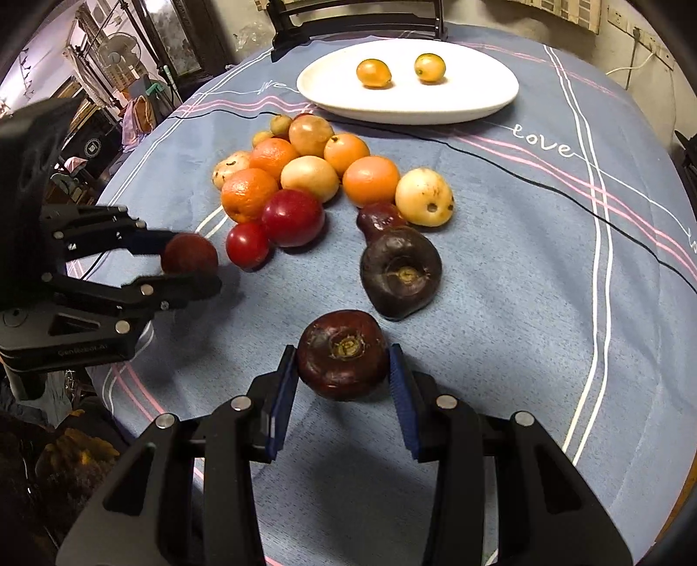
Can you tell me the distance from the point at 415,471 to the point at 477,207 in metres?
0.170

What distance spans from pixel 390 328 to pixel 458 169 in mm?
135

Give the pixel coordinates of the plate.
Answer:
(479, 105)

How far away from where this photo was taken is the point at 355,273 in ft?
0.543

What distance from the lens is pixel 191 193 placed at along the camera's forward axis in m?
0.243

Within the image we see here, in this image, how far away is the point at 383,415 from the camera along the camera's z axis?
0.418 feet

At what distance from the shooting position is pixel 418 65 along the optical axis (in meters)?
0.221

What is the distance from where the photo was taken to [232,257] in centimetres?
17.2

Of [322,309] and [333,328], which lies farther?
[322,309]

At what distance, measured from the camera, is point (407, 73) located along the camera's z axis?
0.258 m

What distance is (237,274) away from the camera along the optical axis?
0.185 m

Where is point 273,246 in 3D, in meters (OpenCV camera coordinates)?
(-0.052, -0.027, 0.189)

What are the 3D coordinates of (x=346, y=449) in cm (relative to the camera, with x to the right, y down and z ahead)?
(0.1, 8.8, 12.3)

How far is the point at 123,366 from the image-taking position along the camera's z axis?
0.163 metres

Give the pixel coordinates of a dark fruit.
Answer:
[342,355]

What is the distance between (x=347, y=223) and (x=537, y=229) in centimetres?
13.7

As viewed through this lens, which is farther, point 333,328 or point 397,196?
point 397,196

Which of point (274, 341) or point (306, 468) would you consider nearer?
point (306, 468)

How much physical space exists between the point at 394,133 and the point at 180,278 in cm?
21.1
